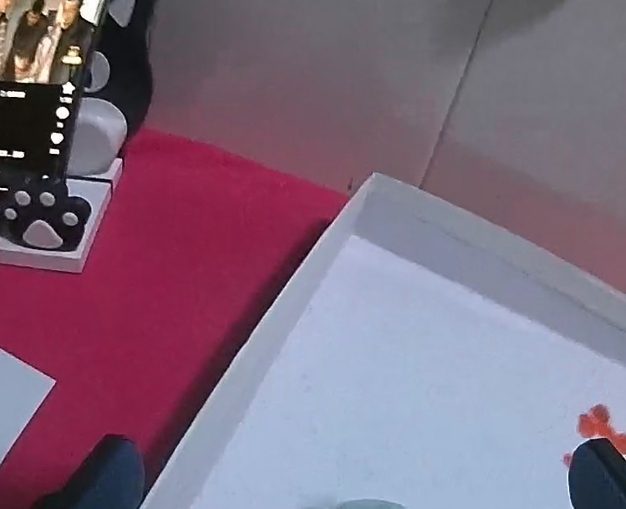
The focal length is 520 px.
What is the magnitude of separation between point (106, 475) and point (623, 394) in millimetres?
278

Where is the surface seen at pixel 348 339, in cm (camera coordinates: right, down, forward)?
(1.6, 4.0, 23.8)

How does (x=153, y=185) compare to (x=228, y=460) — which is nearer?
(x=228, y=460)

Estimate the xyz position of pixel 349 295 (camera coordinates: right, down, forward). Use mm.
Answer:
(19, 21, 260)

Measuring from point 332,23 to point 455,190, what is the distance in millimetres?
126

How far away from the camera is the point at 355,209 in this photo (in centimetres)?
26.7

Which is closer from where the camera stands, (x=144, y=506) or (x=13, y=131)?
(x=144, y=506)

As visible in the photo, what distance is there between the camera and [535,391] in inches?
9.44

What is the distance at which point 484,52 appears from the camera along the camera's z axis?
10.18 inches

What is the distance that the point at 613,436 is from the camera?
0.227 meters

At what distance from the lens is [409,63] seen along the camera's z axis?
0.275 metres

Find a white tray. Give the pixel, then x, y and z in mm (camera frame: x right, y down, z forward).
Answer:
[445,232], at (72, -12, 275)

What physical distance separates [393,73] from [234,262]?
0.138m

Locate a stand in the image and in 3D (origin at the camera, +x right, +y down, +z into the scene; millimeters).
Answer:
(131, 69), at (-102, -104, 263)

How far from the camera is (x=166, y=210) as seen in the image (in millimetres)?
285

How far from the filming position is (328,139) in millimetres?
315

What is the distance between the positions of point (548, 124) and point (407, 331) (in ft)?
0.481

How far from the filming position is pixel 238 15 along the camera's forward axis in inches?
11.12

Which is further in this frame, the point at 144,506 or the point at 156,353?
the point at 156,353
